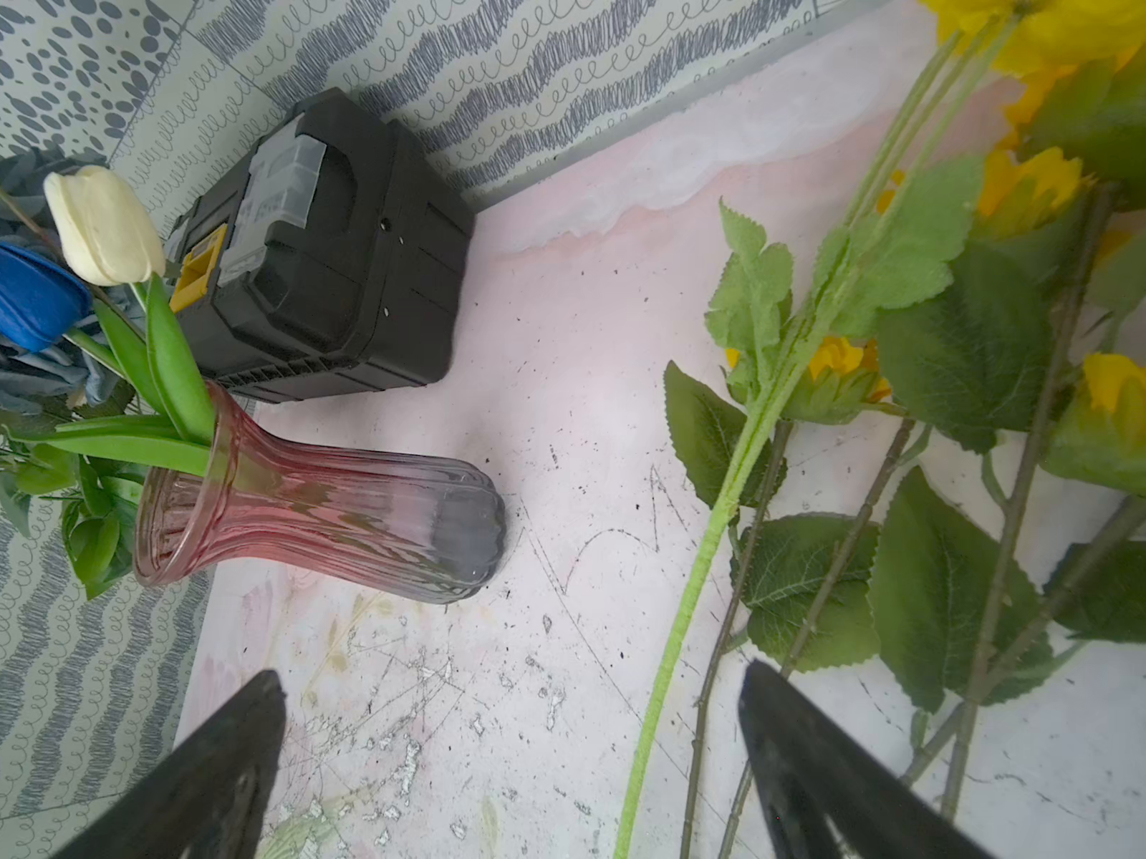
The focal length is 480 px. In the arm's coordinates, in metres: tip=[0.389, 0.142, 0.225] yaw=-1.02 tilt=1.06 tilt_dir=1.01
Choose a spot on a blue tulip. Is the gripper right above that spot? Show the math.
Blue tulip: pixel (32, 299)
Spot straight below the gripper: (765, 676)
Offset right in the picture ≈ -0.187 m
Offset up in the picture ≈ 0.130 m
Picture right, in the arm's axes = (cos(yaw), sin(yaw)) = (cos(-1.02), sin(-1.02)) = (0.523, -0.852)
Picture up, in the arm's axes = (-sin(yaw), cos(yaw)) = (0.852, 0.523)
Move = offset right * picture right + offset up * picture up = -0.187 * (0.523, -0.852) + 0.130 * (0.852, 0.523) = (0.013, 0.227) m
Goal = tip + move = (0.389, 0.142) + (0.013, 0.227) = (0.402, 0.369) m
Distance to move = sqrt(0.013^2 + 0.227^2) = 0.227 m
Lined up (within 0.02 m)? 0.227 >= 0.02, so no
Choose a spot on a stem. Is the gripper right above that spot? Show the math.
Stem: pixel (753, 535)
Spot straight below the gripper: (765, 676)
Offset right in the picture ≈ 0.011 m (measured parallel to the ground, though from here the point appears left of the landing spot)
Offset up in the picture ≈ 0.061 m
Picture right, in the arm's axes = (cos(yaw), sin(yaw)) = (cos(-1.02), sin(-1.02)) = (0.523, -0.852)
Picture up, in the arm's axes = (-sin(yaw), cos(yaw)) = (0.852, 0.523)
Move = offset right * picture right + offset up * picture up = 0.011 * (0.523, -0.852) + 0.061 * (0.852, 0.523) = (0.058, 0.023) m
Goal = tip + move = (0.389, 0.142) + (0.058, 0.023) = (0.447, 0.165) m
Distance to move = sqrt(0.058^2 + 0.023^2) = 0.062 m
Lined up (within 0.02 m)? 0.062 >= 0.02, so no
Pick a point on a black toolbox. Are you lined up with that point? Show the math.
Black toolbox: pixel (319, 308)
Spot straight below the gripper: (765, 676)
Offset right in the picture ≈ -0.232 m
Offset up in the picture ≈ 0.230 m
Picture right, in the arm's axes = (cos(yaw), sin(yaw)) = (cos(-1.02), sin(-1.02)) = (0.523, -0.852)
Picture up, in the arm's axes = (-sin(yaw), cos(yaw)) = (0.852, 0.523)
Move = offset right * picture right + offset up * picture up = -0.232 * (0.523, -0.852) + 0.230 * (0.852, 0.523) = (0.075, 0.318) m
Goal = tip + move = (0.389, 0.142) + (0.075, 0.318) = (0.464, 0.460) m
Distance to move = sqrt(0.075^2 + 0.318^2) = 0.327 m
Lined up (within 0.02 m)? 0.327 >= 0.02, so no
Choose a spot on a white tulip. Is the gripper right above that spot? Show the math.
White tulip: pixel (113, 248)
Spot straight below the gripper: (765, 676)
Offset right in the picture ≈ -0.154 m
Offset up in the picture ≈ 0.146 m
Picture right, in the arm's axes = (cos(yaw), sin(yaw)) = (cos(-1.02), sin(-1.02)) = (0.523, -0.852)
Picture up, in the arm's axes = (-sin(yaw), cos(yaw)) = (0.852, 0.523)
Move = offset right * picture right + offset up * picture up = -0.154 * (0.523, -0.852) + 0.146 * (0.852, 0.523) = (0.044, 0.208) m
Goal = tip + move = (0.389, 0.142) + (0.044, 0.208) = (0.433, 0.350) m
Distance to move = sqrt(0.044^2 + 0.208^2) = 0.213 m
Lined up (within 0.02 m)? 0.213 >= 0.02, so no
